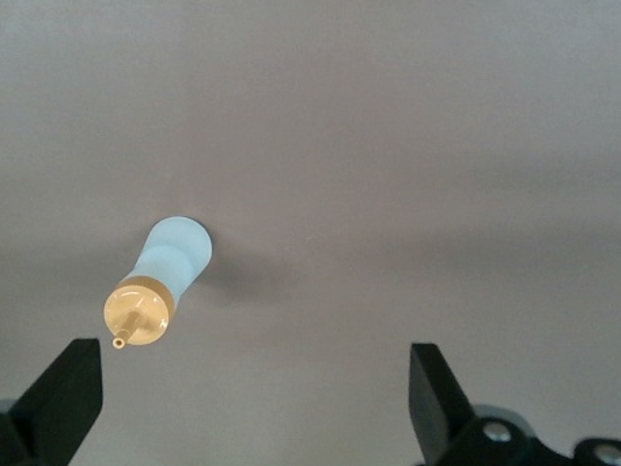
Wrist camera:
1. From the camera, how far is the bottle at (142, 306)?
41.6 cm
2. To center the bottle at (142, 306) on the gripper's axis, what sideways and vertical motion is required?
Left: 10.8 cm, down: 8.3 cm
